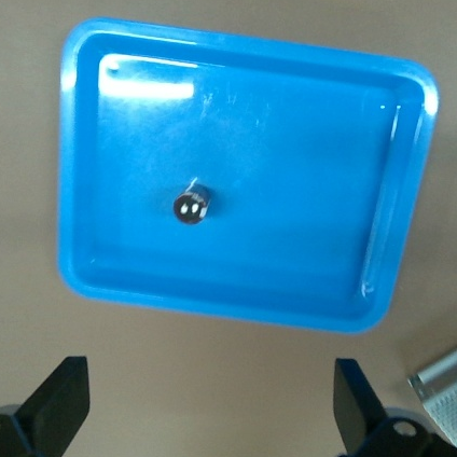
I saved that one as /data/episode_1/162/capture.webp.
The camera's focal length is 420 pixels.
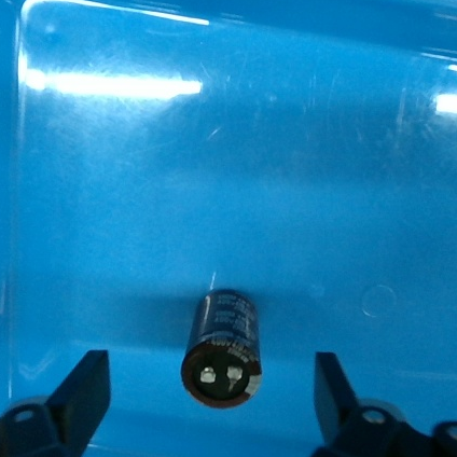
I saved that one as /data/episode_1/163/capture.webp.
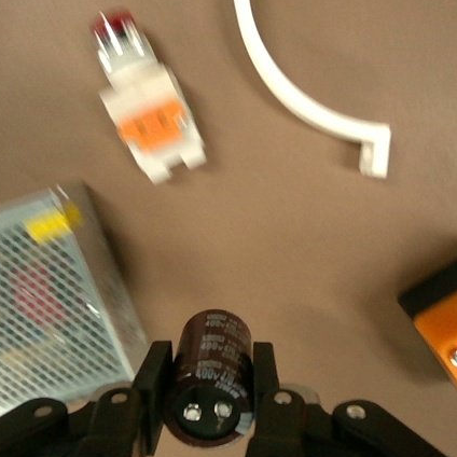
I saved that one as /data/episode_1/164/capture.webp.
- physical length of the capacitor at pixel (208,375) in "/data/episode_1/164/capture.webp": 4.7 centimeters.
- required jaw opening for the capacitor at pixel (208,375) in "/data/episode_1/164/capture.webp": 2.5 centimeters.
